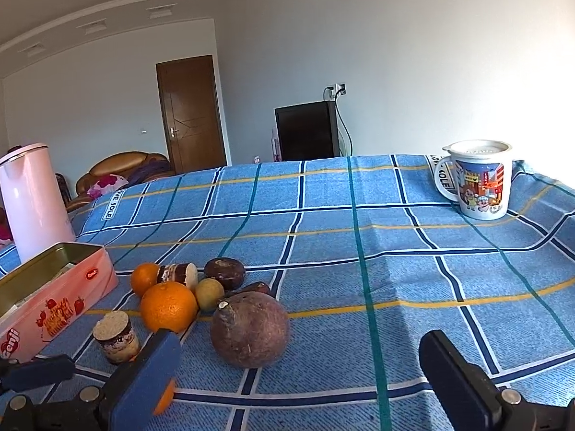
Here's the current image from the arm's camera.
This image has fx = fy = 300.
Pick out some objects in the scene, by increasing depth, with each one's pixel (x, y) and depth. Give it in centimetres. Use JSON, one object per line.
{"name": "dark purple vegetable", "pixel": [249, 329], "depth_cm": 15.8}
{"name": "orange fruit", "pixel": [170, 305], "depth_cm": 20.0}
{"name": "small brown potato", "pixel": [208, 292], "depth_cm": 23.0}
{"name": "orange fruit", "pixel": [144, 276], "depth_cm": 25.0}
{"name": "dark purple vegetable", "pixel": [230, 273], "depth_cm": 25.6}
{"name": "white printed mug", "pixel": [480, 170], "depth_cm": 31.2}
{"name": "black television", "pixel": [309, 131], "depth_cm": 178.7}
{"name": "pink floral pillow", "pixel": [110, 183], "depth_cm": 297.6}
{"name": "brown leather sofa", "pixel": [123, 164], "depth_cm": 322.4}
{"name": "brown wooden door", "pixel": [188, 94], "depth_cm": 376.8}

